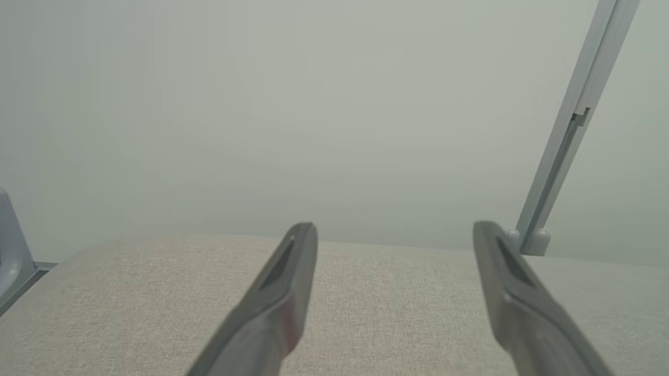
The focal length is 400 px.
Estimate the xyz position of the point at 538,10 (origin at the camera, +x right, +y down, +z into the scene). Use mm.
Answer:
(311, -276, 574)

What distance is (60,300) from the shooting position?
1.280 feet

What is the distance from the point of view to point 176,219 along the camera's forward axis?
780mm

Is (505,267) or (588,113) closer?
(505,267)

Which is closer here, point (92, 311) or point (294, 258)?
point (294, 258)

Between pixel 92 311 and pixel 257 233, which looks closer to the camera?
pixel 92 311

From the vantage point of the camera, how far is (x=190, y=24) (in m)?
0.605

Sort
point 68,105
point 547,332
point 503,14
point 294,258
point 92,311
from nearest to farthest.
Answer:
1. point 547,332
2. point 294,258
3. point 92,311
4. point 503,14
5. point 68,105

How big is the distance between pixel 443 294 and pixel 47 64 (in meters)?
0.652

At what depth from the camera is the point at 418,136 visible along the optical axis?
26.56 inches

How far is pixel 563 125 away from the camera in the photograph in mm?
658

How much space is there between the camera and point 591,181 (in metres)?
0.708

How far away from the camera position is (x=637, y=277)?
1.426 feet

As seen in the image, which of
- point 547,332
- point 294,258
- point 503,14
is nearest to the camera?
point 547,332

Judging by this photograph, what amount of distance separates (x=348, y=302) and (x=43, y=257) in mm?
738

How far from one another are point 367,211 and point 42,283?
0.477 meters

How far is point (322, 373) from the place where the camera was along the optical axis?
30.6 centimetres

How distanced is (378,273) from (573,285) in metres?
0.228

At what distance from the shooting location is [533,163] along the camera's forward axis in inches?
27.05

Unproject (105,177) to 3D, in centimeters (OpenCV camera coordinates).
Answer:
(-38.5, -1.7, 74.8)

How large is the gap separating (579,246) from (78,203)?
0.982 meters

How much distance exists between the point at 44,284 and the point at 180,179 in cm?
34.1

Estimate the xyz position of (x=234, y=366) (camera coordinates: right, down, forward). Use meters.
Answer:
(-0.016, 0.030, 0.069)
